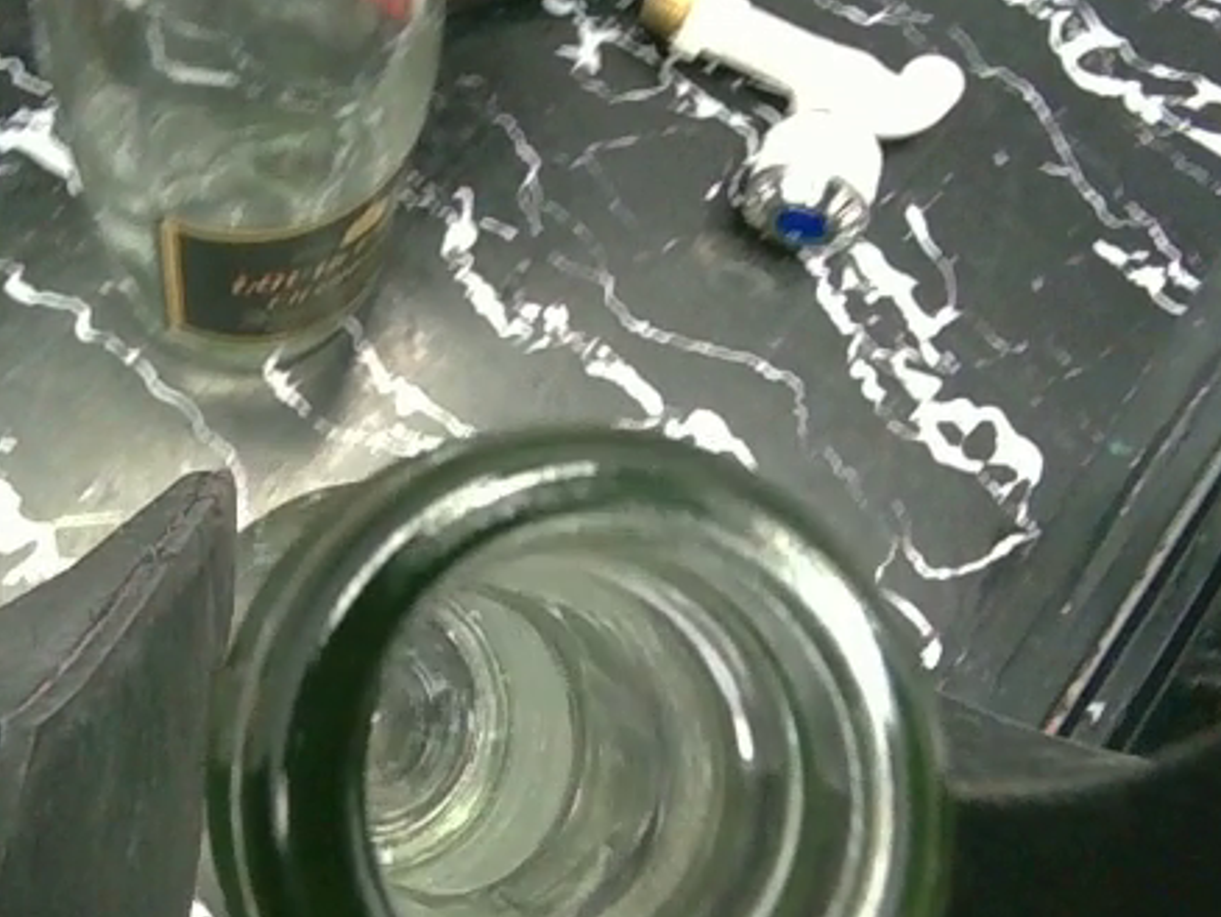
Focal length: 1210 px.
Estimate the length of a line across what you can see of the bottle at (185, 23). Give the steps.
Actual size ≈ 7.5 cm
Edge pixels: (37, 23), (441, 23)
Size in the image = 441 − 37 = 404 px
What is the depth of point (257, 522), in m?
0.340
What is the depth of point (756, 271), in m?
0.390
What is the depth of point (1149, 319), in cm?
40.5
